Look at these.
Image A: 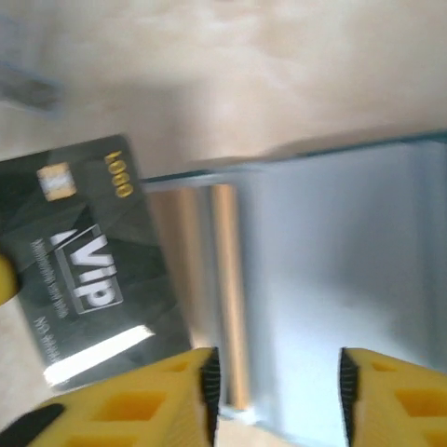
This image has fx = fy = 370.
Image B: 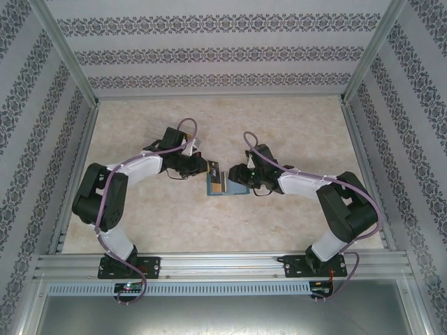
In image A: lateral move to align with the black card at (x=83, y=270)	left by 7.1 centimetres
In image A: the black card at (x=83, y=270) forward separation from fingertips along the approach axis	4.3 centimetres
